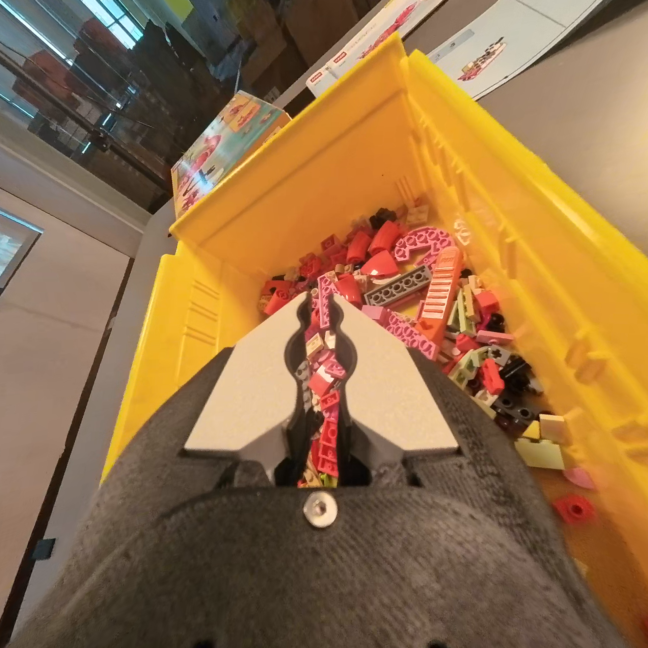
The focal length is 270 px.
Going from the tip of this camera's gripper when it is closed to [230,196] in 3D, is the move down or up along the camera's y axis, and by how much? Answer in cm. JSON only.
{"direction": "up", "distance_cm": 8.7}

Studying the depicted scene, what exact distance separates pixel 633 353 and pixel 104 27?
576.1cm

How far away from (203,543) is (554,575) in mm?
59

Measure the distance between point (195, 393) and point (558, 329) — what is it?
0.119m

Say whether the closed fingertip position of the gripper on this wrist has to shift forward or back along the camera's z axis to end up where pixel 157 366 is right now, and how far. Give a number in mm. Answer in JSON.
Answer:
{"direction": "forward", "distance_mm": 23}

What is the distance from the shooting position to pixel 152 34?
262.6 cm

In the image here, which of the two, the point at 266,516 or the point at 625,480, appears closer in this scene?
the point at 266,516

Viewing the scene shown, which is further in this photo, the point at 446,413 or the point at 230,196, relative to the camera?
the point at 230,196

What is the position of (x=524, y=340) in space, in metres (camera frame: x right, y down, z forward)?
(0.093, 0.008, 0.126)

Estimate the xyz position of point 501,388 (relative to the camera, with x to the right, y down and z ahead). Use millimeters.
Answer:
(84, 31, 129)

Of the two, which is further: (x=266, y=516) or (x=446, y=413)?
(x=446, y=413)

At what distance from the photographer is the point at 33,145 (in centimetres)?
242.5

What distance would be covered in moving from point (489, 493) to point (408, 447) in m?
0.017

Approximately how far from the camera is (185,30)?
11.035 feet

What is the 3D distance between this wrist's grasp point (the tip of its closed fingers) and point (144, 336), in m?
0.122

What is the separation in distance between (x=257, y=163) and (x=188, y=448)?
0.665 ft

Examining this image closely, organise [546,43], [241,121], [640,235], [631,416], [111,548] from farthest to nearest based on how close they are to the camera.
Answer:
1. [241,121]
2. [546,43]
3. [640,235]
4. [631,416]
5. [111,548]

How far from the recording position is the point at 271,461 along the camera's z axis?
6.9 cm

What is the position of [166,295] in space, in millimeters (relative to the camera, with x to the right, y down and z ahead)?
(-117, -21, 202)

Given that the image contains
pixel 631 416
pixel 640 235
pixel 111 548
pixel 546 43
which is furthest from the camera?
pixel 546 43

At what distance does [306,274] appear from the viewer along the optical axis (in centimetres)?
25.5

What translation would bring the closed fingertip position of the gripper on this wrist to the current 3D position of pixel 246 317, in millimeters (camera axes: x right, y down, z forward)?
(-74, 9, 108)

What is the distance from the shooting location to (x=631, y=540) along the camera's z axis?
0.097 m

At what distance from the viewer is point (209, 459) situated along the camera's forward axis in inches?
2.46

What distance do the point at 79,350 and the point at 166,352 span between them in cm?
297.0

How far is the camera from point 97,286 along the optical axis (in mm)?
2709

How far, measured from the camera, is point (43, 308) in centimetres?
227.6
